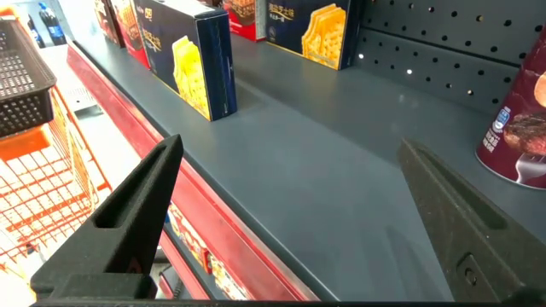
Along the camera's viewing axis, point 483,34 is 30.3 cm out.
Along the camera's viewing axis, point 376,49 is 38.6 cm out.
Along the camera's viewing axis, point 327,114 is 32.7 cm out.
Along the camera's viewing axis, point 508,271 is 6.5 cm out.
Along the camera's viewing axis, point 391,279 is 18.8 cm out.
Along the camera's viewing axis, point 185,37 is 29.2 cm out.
